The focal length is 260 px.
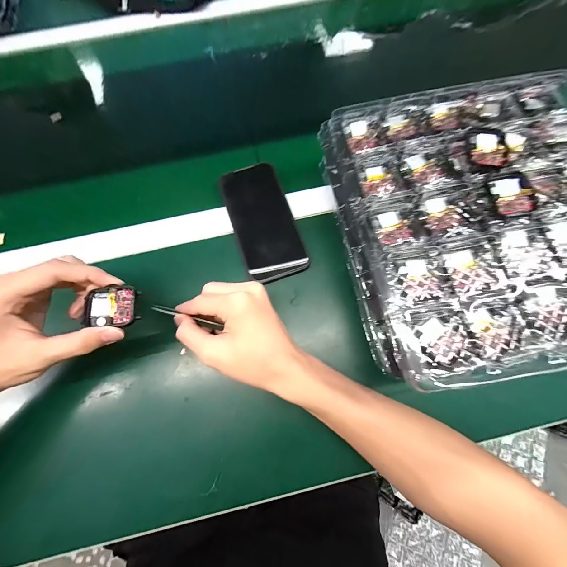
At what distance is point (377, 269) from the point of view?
0.765 ft

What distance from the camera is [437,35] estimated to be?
0.662 meters

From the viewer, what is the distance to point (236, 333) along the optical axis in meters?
0.233

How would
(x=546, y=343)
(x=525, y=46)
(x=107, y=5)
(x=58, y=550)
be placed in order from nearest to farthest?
1. (x=546, y=343)
2. (x=58, y=550)
3. (x=107, y=5)
4. (x=525, y=46)

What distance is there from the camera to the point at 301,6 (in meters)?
0.528

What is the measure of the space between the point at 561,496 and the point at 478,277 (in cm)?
117.2

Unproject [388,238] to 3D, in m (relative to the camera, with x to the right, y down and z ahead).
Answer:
(0.100, -0.043, 0.248)

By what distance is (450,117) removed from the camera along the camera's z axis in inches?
11.14

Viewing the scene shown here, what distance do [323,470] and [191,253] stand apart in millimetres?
309

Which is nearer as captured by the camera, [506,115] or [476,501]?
[476,501]

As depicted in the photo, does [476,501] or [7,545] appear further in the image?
[7,545]

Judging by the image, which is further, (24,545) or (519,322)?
(24,545)

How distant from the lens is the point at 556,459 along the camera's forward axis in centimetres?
86.0

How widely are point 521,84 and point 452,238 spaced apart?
20.9 cm

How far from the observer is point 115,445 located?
30.2 centimetres

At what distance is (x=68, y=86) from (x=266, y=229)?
2.291 ft

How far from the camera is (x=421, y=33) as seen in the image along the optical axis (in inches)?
25.86

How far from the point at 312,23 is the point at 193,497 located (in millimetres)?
851

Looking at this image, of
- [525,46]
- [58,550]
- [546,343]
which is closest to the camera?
[546,343]

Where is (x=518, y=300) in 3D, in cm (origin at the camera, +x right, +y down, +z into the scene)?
(20.1, 1.5, 22.2)

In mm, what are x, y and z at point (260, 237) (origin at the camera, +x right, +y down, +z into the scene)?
(-29, -57, 326)

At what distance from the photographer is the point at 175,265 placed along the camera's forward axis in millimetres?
347

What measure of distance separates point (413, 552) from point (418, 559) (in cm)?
2.2
